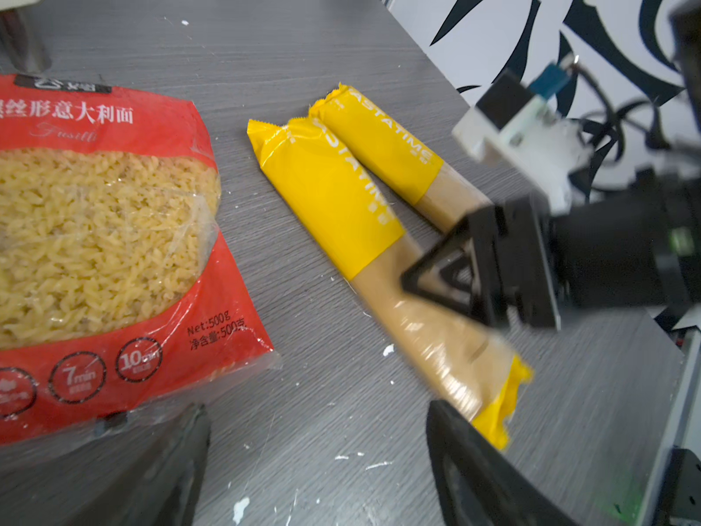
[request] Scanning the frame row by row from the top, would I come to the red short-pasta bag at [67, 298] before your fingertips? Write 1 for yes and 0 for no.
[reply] 1.
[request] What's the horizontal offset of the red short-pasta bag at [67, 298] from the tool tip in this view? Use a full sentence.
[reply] The lateral move that lines the hand up with the red short-pasta bag at [67, 298] is 12.4 cm left.
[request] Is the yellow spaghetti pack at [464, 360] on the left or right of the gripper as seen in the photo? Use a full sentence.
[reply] Measured against the claw, the yellow spaghetti pack at [464, 360] lies right.
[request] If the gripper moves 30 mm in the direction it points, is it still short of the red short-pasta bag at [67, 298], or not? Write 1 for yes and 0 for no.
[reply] 1
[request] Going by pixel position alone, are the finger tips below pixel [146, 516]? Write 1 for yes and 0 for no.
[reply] 0.
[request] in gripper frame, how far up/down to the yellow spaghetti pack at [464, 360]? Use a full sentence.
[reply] The TCP, moving up or down in the end effector's frame to center on the yellow spaghetti pack at [464, 360], needs to go 7.8 cm down.
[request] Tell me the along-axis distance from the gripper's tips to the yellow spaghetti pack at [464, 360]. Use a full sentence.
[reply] Depth-wise, along the approach, the yellow spaghetti pack at [464, 360] lies in front of the fingers by 10.0 cm.
